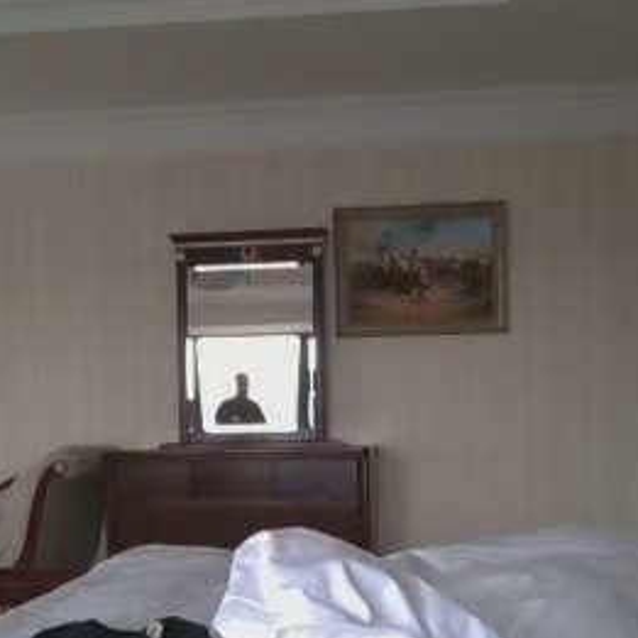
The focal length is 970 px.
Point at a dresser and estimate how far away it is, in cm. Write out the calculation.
Pixel: (213, 497)
Edge pixels: (106, 499), (370, 494)
Size in pixels = sqrt((370 - 106)^2 + (499 - 494)^2) = 264 px
Actual size ≈ 115.0 cm
Distance from the camera = focal length * actual size / size in pixels = 970 * 115.0 / 264 = 422.5 cm
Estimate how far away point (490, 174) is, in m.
4.460
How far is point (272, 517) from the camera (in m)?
4.111
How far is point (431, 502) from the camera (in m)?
4.534
